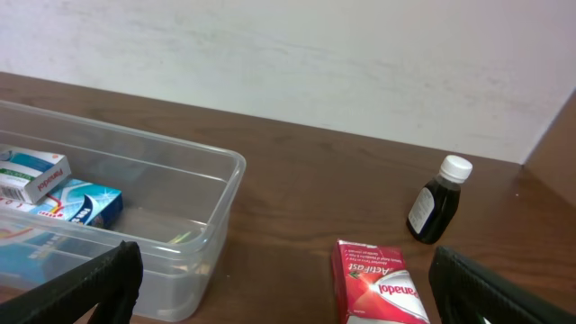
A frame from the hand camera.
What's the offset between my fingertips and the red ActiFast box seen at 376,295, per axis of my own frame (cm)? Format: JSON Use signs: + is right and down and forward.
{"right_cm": 7.7, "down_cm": 13.6, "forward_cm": 10.6}
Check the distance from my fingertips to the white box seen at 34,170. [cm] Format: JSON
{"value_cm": 29.0}
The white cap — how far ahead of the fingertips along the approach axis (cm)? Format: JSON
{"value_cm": 22.3}
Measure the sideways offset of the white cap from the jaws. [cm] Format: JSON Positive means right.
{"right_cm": 19.1}
